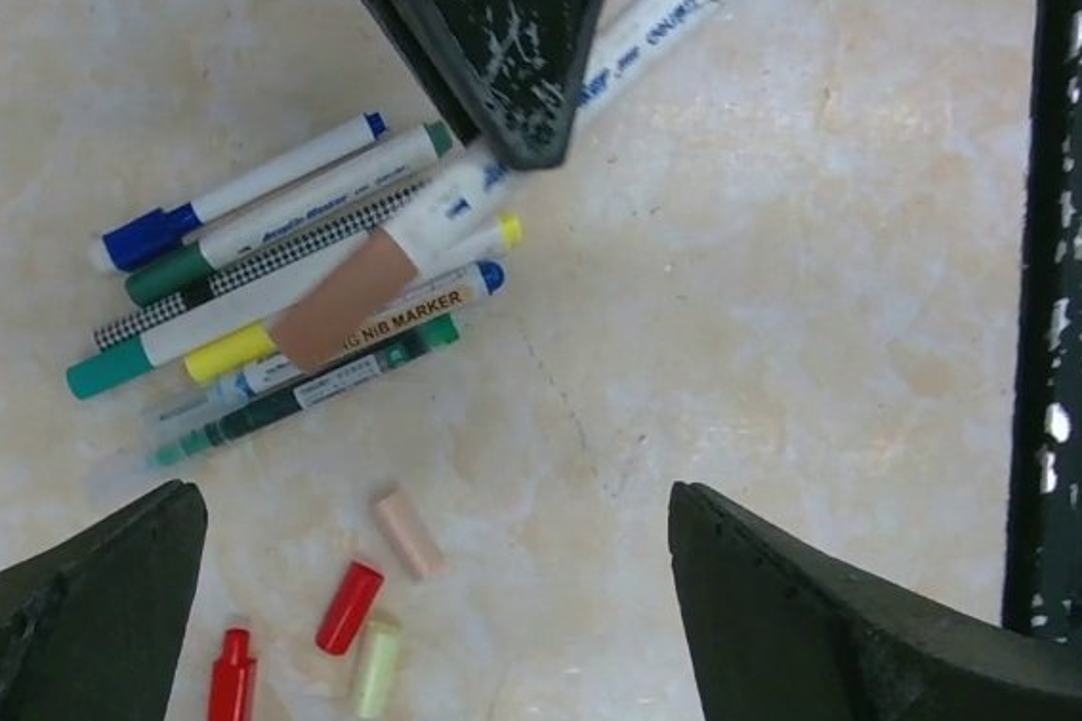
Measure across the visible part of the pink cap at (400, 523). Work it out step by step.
Physical size ≈ 3.1 cm
Edges: (383, 496), (433, 574)
Size in the image = √((433 - 383)² + (574 - 496)²) = 93 px
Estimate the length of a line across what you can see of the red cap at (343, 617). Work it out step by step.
Physical size ≈ 3.2 cm
Edges: (326, 653), (369, 567)
Size in the image = √((369 - 326)² + (653 - 567)²) = 96 px
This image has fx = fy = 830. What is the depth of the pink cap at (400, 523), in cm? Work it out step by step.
Depth = focal length · physical size / size in the image = 830 · 3.1 / 93 = 27.7 cm
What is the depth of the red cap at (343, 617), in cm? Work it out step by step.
Depth = focal length · physical size / size in the image = 830 · 3.2 / 96 = 27.7 cm
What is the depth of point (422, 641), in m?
0.284
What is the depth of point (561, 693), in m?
0.279
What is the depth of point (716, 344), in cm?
27.4
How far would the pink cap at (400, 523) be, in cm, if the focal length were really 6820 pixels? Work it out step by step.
Depth = focal length · physical size / size in the image = 6820 · 3.1 / 93 = 227.3 cm
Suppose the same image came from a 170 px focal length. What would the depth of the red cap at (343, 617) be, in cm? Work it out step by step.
Depth = focal length · physical size / size in the image = 170 · 3.2 / 96 = 5.7 cm
